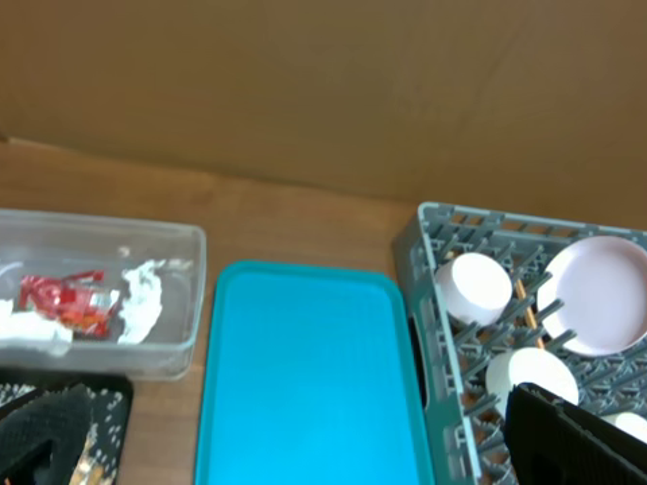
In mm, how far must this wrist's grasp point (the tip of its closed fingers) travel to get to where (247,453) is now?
517

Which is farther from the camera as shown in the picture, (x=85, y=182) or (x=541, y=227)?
(x=541, y=227)

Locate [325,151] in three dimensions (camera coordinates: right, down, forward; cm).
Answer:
(0.2, -16.4, 79.5)

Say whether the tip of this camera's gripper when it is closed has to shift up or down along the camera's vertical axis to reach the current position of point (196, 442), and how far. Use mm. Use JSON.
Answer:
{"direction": "down", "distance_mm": 218}

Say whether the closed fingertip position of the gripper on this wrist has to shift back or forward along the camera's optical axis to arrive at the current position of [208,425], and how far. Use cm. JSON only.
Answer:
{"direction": "forward", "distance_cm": 45.7}

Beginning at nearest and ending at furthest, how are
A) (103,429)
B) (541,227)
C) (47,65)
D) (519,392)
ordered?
(519,392), (103,429), (47,65), (541,227)

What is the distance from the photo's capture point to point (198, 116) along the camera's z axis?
73.6cm

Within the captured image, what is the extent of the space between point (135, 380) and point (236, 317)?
0.539 feet

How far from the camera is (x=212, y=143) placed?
30.73 inches

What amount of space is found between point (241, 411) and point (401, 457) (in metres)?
0.222

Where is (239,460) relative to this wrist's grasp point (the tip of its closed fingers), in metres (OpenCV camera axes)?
(-0.100, 0.239, 0.445)

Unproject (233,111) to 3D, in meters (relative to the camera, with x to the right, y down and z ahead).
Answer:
(-0.151, -0.220, 0.726)

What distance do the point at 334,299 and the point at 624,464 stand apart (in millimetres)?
656

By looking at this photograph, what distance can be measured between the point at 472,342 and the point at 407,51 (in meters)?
0.460

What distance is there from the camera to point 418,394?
63.9 centimetres

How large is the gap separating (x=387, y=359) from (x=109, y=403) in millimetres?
394

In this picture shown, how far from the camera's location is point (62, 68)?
2.174ft

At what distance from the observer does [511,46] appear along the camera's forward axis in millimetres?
642

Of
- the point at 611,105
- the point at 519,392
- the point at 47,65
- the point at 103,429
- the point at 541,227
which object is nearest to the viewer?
the point at 519,392

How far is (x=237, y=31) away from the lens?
2.036ft

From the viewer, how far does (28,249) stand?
0.613 m

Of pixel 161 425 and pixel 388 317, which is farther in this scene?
pixel 388 317

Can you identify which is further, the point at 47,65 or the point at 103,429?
the point at 47,65

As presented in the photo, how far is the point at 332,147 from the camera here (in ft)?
2.590

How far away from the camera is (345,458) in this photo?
22.55 inches

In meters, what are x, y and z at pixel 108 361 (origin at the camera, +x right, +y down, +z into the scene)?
(-0.262, 0.145, 0.517)

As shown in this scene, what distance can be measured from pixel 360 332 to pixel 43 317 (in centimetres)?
44.9
